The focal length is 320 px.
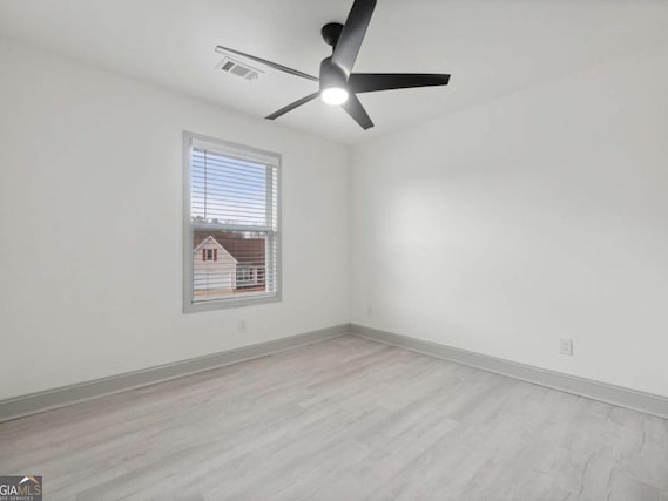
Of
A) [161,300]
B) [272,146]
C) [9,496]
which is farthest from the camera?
[272,146]

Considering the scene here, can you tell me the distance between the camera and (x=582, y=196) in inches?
99.2

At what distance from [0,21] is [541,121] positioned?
404cm

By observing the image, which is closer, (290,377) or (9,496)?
(9,496)

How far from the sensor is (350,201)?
4.57m

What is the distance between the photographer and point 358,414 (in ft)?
7.51

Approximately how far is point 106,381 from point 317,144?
3.34 metres

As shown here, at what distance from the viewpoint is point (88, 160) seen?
101 inches

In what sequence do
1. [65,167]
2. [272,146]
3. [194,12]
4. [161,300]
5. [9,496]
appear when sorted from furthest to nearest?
1. [272,146]
2. [161,300]
3. [65,167]
4. [194,12]
5. [9,496]

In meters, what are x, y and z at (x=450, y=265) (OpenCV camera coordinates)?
(1.27, 0.17, 3.43)

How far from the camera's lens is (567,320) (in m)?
2.61

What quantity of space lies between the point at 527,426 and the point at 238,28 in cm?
331

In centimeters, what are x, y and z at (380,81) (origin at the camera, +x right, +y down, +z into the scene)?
(32, -113, 212)

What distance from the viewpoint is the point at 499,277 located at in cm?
303

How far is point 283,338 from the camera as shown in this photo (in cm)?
381

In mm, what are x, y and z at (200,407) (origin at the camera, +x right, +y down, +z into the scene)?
(-1003, 1186, 2423)

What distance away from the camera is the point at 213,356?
3.23 meters

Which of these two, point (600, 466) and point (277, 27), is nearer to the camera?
point (600, 466)

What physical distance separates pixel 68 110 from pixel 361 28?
7.64ft

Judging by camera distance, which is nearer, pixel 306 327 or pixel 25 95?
pixel 25 95

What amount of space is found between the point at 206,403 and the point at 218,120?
266cm

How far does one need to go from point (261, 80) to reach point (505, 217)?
101 inches

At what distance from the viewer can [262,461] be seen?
5.89 ft
